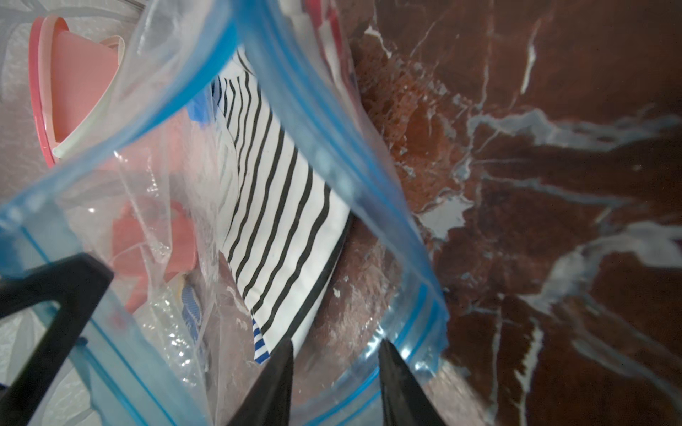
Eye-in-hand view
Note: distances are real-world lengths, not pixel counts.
Prompt: need distance the point at column 348, row 273 to the point at column 426, row 365
No need to be exact.
Response: They're about 5 cm apart.

Prompt: need distance the point at column 454, row 349 to the point at column 59, row 301
No need to be exact.
Response: They're about 15 cm apart.

Prompt: need distance the point at column 586, row 136 to the point at column 454, row 351
No need to be exact.
Response: They're about 8 cm apart.

Prompt: From where this photo was taken, how far away is the point at column 348, row 273? No need to be exact.
Response: That's 14 cm.

Prompt: what depth is the point at column 426, row 365 at
No need to be exact.
Response: 10 cm or so.

Prompt: the point at column 459, row 316 further than 20 cm from cam
Response: No

Prompt: From this vantage point, how far off is the point at column 586, row 136? No need to be exact.
Response: 7 cm, roughly.

